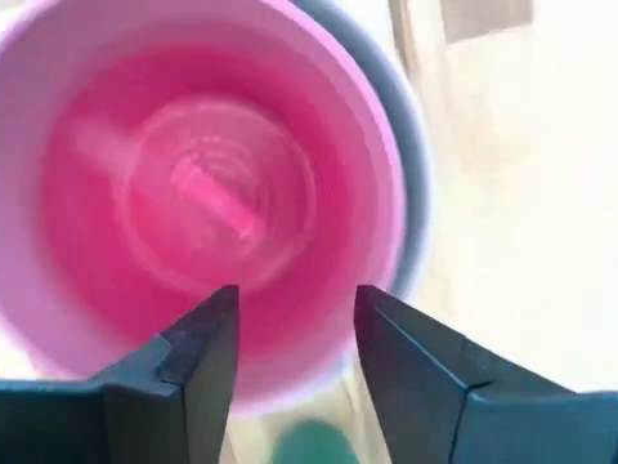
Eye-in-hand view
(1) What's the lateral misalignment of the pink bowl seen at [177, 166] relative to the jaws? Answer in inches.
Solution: 1.9in to the left
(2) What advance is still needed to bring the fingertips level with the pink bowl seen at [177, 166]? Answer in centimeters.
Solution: 10.3cm
